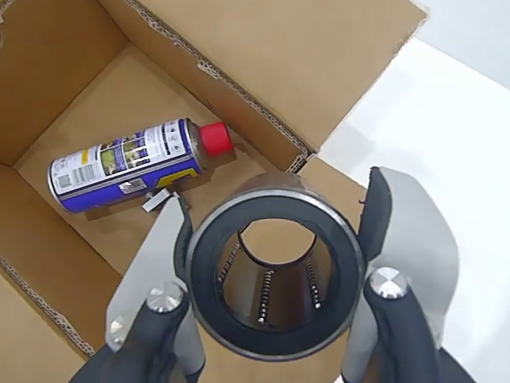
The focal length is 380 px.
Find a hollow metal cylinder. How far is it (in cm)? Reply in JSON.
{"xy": [248, 288], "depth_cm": 11.9}
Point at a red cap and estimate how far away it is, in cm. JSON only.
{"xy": [216, 141], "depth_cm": 40.4}
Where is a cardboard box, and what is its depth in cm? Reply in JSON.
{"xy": [1, 49], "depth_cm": 34.4}
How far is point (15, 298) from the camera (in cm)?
27.8
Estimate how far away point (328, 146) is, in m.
0.45
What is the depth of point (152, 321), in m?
0.08
